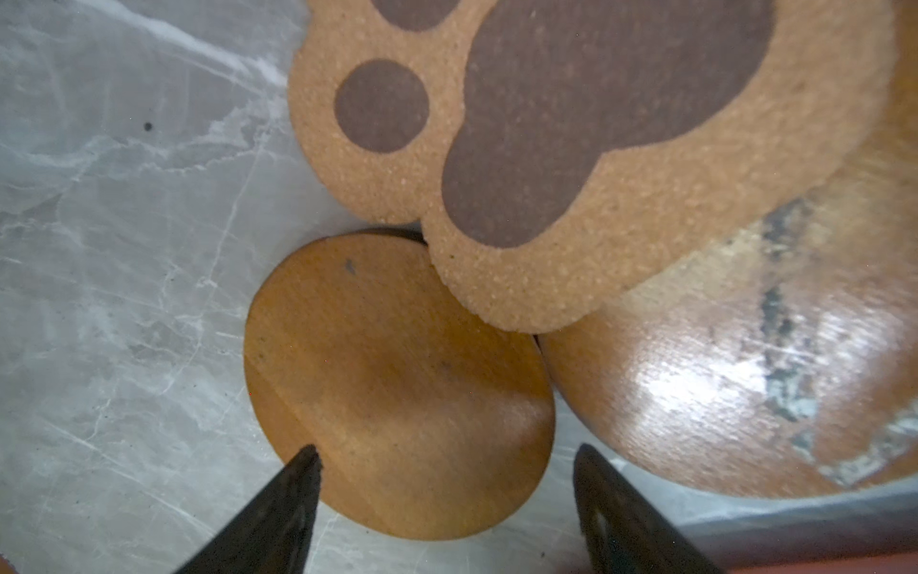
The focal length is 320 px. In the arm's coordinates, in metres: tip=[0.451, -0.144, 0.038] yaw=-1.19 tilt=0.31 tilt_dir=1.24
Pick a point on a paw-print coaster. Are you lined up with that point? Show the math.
Paw-print coaster: pixel (581, 136)
Spot straight below the gripper: (453, 436)
Gap right in the image ~ 0.030 m
Gap up in the image ~ 0.083 m
Image right, in the arm's axes = (cos(yaw), sin(yaw)) = (cos(-1.19), sin(-1.19)) = (0.372, -0.928)
Image up, in the arm's axes = (-sin(yaw), cos(yaw)) = (0.928, 0.372)
Move = gap right * image right + gap up * image up = 0.030 * (0.372, -0.928) + 0.083 * (0.928, 0.372) = (0.088, 0.003) m
Target = tip + move = (0.451, -0.144) + (0.088, 0.003) = (0.539, -0.141) m
Distance to move = sqrt(0.088**2 + 0.003**2) = 0.088 m
Lined up (within 0.02 m)? 0.088 >= 0.02, so no
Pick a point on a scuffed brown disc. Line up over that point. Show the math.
Scuffed brown disc: pixel (380, 375)
Spot straight below the gripper: (453, 436)
Gap right in the image ~ -0.024 m
Gap up in the image ~ 0.017 m
Image right, in the arm's axes = (cos(yaw), sin(yaw)) = (cos(-1.19), sin(-1.19)) = (0.372, -0.928)
Image up, in the arm's axes = (-sin(yaw), cos(yaw)) = (0.928, 0.372)
Move = gap right * image right + gap up * image up = -0.024 * (0.372, -0.928) + 0.017 * (0.928, 0.372) = (0.007, 0.029) m
Target = tip + move = (0.451, -0.144) + (0.007, 0.029) = (0.458, -0.115) m
Distance to move = sqrt(0.007**2 + 0.029**2) = 0.030 m
Already lined up (within 0.02 m)? 0.030 >= 0.02, so no
